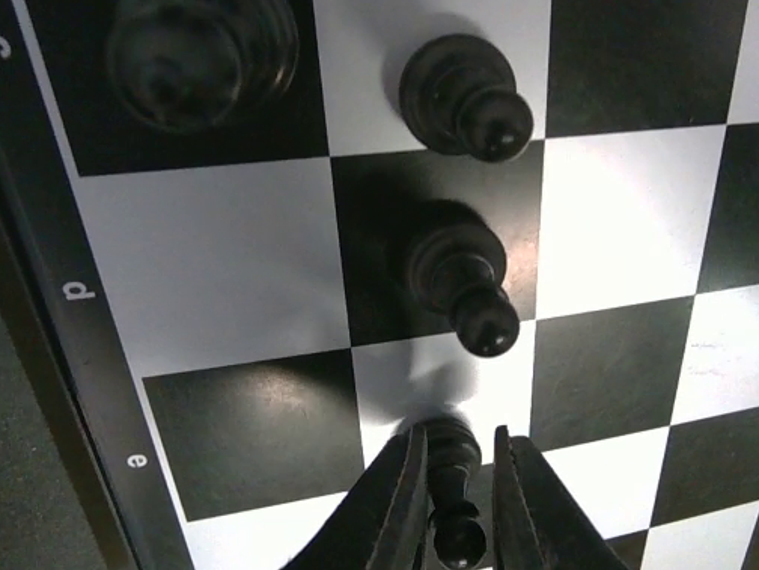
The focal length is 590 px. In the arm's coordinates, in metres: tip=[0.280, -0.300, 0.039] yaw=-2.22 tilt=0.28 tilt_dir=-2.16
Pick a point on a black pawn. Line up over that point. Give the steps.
Black pawn: at (454, 456)
Where the gripper would land: (462, 464)
Error right in the image ~ -0.001 m
Error up in the image ~ -0.002 m
Image right, in the arm's axes = (cos(yaw), sin(yaw)) = (cos(-2.22), sin(-2.22)) = (-0.605, -0.797)
Image up, in the arm's axes = (-sin(yaw), cos(yaw)) = (0.797, -0.605)
Move = error right * image right + error up * image up = -0.001 * (-0.605, -0.797) + (-0.002) * (0.797, -0.605) = (-0.001, 0.002) m
Target = tip + move = (0.280, -0.300) + (-0.001, 0.002) = (0.279, -0.298) m
Distance to move = sqrt((-0.001)**2 + 0.002**2) = 0.002 m
Lined up before the move (within 0.02 m)? 0.002 < 0.02, so yes
